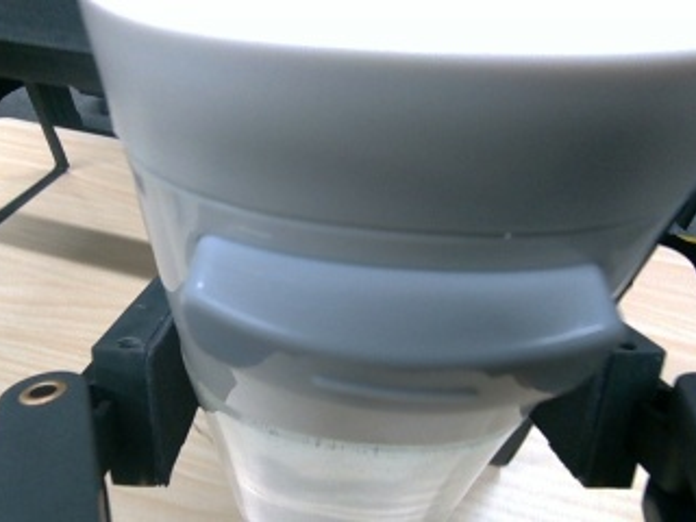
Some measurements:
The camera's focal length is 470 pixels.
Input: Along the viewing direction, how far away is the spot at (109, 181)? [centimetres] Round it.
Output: 45 centimetres
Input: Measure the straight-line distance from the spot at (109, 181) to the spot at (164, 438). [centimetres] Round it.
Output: 44 centimetres
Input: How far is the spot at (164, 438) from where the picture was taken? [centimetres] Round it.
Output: 7 centimetres
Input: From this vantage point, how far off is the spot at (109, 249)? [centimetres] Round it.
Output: 38 centimetres
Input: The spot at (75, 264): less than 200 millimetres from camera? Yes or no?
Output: no
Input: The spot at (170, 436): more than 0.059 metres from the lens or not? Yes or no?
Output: yes
